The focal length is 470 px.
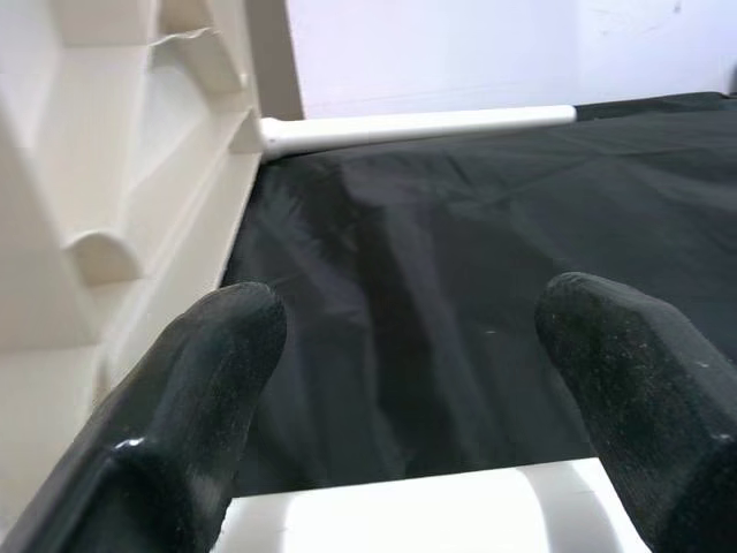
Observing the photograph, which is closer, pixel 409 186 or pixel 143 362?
pixel 143 362

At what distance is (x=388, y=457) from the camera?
178 mm

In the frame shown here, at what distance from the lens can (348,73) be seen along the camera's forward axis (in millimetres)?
614

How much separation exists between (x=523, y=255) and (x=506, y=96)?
426 millimetres

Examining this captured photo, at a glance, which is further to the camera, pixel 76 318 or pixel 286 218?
pixel 286 218

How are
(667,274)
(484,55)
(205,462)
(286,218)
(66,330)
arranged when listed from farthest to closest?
(484,55) > (286,218) > (667,274) > (66,330) > (205,462)

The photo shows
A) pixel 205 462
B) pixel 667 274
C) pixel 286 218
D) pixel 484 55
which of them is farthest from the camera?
pixel 484 55

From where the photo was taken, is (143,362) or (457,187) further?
(457,187)

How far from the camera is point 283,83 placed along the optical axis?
611 mm

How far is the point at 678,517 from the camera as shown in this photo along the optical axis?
0.060 m

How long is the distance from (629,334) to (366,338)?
0.581 feet

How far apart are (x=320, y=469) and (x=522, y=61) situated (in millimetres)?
621

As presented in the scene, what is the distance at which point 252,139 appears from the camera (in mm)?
445

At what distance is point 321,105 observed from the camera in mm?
627

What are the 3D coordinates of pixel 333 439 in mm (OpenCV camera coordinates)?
(-16, 65, 186)

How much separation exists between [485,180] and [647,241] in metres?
0.140

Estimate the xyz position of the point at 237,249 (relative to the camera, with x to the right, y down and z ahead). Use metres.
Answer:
(-0.097, -0.018, 0.333)

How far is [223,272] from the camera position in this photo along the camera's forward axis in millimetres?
300

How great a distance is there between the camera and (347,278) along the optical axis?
29.4 cm

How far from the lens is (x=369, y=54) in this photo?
0.607m

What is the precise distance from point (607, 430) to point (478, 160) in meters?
0.381

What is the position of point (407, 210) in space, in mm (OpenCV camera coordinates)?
(26, -51, 371)
